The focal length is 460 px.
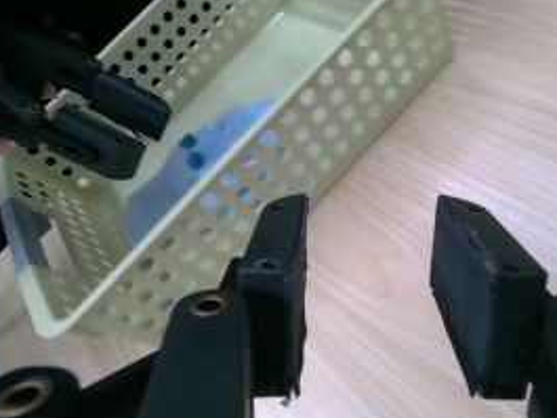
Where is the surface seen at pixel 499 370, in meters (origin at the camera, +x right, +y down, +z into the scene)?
(0.035, 0.026, 0.070)

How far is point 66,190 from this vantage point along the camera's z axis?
393mm

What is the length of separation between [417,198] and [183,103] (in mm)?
248

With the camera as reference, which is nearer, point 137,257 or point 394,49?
point 137,257

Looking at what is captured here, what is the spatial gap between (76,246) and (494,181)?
0.274 metres

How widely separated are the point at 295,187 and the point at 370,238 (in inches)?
2.11

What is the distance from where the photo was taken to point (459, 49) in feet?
0.967

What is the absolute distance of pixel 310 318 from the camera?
0.258 meters

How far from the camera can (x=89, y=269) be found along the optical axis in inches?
12.29

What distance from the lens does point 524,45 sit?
0.883ft

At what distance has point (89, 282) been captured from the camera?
0.296m

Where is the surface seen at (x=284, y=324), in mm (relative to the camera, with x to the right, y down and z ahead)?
(1, 19, 74)

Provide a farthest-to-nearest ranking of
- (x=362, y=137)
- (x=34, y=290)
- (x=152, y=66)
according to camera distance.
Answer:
(x=152, y=66) → (x=362, y=137) → (x=34, y=290)

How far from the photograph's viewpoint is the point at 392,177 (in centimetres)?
27.5

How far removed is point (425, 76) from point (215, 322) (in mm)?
265

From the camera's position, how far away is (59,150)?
0.729 ft

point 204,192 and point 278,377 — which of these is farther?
point 204,192

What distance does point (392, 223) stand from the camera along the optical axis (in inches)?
10.22

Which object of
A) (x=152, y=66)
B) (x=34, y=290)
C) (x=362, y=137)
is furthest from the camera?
(x=152, y=66)

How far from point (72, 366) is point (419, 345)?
0.251 meters

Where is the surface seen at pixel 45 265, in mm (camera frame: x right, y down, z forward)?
(-133, 32, 278)

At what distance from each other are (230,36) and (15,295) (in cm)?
29.6

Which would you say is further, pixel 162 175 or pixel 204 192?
pixel 162 175
